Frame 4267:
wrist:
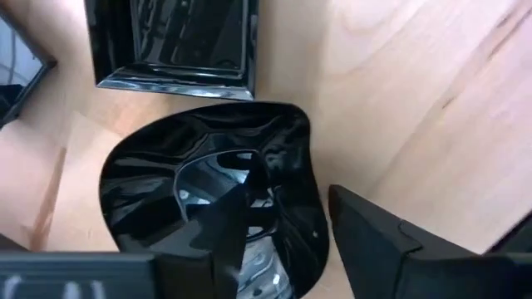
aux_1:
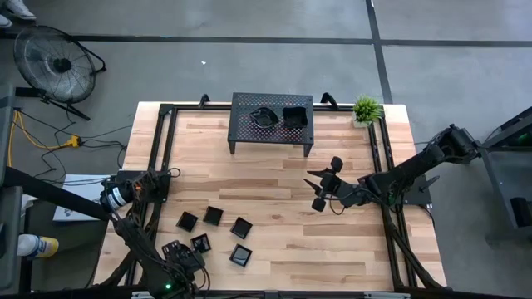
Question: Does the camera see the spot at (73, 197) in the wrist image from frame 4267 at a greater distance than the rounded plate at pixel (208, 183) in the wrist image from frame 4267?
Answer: yes

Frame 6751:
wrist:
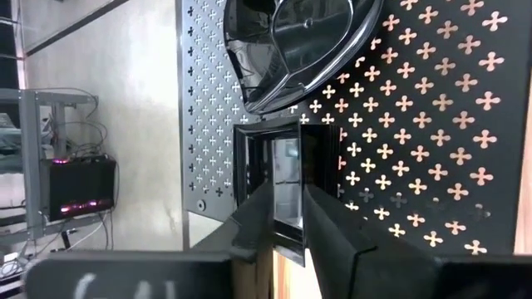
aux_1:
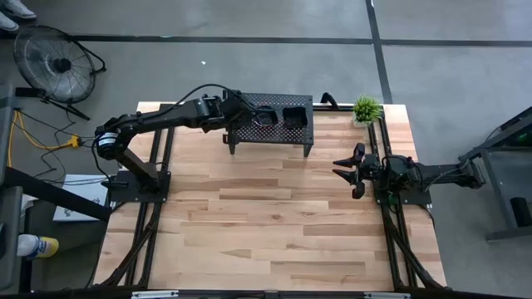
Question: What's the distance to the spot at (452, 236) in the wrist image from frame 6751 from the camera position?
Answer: around 122 mm

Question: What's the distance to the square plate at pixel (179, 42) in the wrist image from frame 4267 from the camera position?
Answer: around 103 mm

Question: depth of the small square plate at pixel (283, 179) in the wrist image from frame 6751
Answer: around 151 mm

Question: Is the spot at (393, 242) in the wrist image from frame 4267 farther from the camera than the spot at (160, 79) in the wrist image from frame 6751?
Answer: no

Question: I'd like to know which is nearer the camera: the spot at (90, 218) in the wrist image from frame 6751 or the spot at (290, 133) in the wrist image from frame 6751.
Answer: the spot at (290, 133) in the wrist image from frame 6751

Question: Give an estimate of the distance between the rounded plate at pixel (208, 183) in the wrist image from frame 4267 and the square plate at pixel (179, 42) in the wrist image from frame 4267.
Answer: around 55 mm

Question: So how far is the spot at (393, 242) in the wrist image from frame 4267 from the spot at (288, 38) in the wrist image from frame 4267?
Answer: around 75 mm

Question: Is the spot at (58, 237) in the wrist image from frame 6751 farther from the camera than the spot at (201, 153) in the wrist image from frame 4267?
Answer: yes

